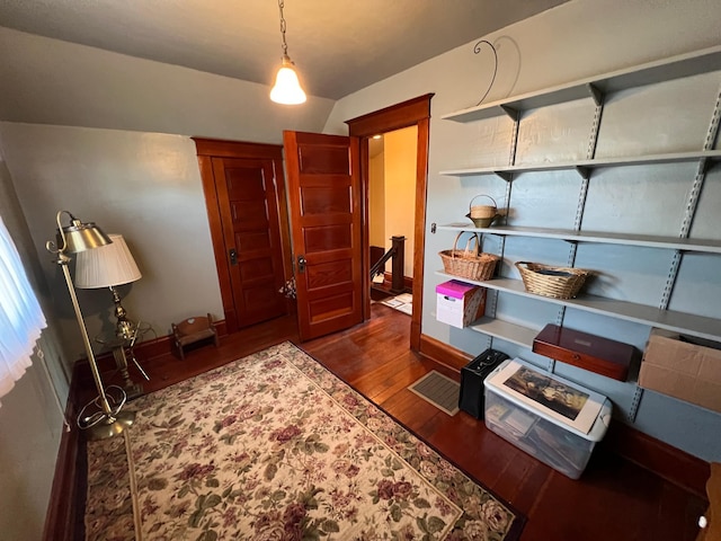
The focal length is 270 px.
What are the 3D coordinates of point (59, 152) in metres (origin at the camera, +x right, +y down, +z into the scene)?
(-2.34, -0.91, 2.12)

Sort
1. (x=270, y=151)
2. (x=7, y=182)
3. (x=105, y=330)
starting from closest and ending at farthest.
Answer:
(x=7, y=182), (x=105, y=330), (x=270, y=151)

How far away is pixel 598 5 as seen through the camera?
1331 millimetres

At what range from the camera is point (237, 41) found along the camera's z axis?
1.69m

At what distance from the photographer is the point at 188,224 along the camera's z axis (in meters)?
2.75

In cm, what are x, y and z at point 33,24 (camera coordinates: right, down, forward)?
(-173, -130, 145)

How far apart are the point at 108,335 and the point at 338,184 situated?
100 inches

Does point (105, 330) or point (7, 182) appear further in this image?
point (105, 330)

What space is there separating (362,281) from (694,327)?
2.47 metres

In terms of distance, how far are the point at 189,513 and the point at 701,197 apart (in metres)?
2.80

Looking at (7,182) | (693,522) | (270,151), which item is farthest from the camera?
(270,151)

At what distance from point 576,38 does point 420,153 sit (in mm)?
1056

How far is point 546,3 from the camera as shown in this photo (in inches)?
56.2

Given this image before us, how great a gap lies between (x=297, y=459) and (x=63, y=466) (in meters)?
1.22

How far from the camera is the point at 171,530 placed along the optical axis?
128 centimetres

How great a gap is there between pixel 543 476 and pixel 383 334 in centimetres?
176

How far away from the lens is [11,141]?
6.43 ft

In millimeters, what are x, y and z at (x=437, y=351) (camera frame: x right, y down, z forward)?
(695, 726, 2457)

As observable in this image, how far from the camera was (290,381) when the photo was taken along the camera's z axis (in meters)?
2.27

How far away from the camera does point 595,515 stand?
4.22 ft

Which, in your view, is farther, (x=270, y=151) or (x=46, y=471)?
(x=270, y=151)

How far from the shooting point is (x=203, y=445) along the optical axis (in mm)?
1704

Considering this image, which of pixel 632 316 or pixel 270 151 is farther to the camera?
pixel 270 151
